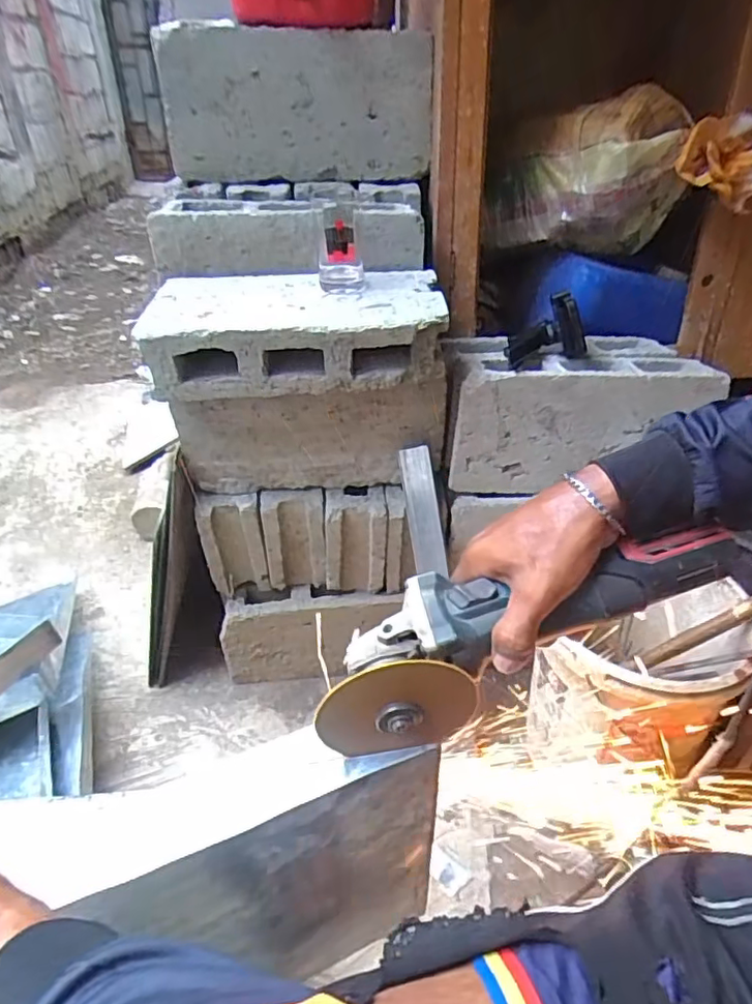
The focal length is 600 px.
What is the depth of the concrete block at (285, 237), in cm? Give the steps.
Edges: (146, 235), (425, 224)
Real size ~ 43.3 cm
Size in the image = sqrt((425 - 146)**2 + (235 - 224)**2) = 279 px
Depth = focal length * real size / size in the image = 600 * 43.3 / 279 = 93.1 cm
